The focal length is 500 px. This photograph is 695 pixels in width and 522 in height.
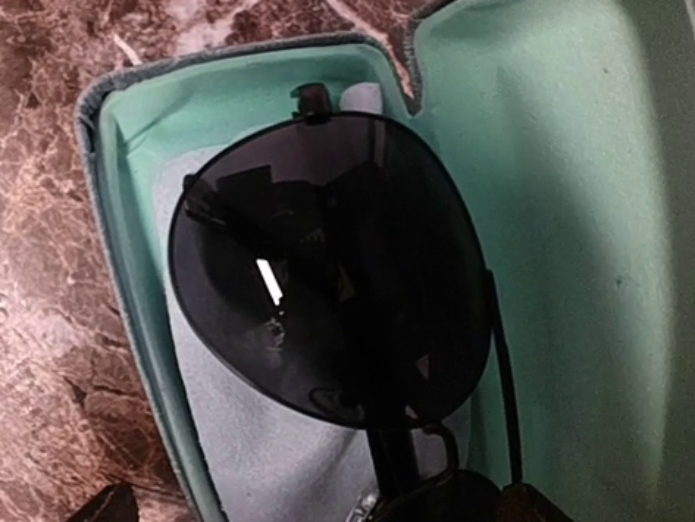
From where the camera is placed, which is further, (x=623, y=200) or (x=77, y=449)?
(x=77, y=449)

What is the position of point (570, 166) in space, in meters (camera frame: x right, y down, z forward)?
(0.040, -0.017, 0.084)

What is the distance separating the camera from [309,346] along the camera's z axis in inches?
3.42

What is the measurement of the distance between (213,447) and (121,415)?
2.4 cm

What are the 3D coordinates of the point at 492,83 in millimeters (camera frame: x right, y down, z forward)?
(30, -36, 94)

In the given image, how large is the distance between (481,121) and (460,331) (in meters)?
0.04

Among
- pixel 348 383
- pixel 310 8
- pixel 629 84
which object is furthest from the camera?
pixel 310 8

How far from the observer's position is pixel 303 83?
0.330 feet

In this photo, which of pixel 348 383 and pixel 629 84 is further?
pixel 348 383

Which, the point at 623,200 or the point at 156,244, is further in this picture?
the point at 156,244

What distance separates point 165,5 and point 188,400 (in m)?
0.09

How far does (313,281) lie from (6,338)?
71 mm

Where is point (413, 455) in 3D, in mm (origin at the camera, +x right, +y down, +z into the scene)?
(14, 40, 100)

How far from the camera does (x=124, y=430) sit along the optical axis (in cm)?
10.4

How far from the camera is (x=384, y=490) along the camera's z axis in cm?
10.2

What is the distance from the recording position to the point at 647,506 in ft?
0.23

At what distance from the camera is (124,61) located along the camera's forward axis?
0.323 ft

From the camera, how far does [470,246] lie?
9.2 centimetres

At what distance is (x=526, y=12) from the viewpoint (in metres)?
0.08

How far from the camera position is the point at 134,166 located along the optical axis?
9.6cm

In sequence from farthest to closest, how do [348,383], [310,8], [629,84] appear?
[310,8] → [348,383] → [629,84]

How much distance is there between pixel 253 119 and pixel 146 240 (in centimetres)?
3.4

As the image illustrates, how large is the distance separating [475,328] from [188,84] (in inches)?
2.91
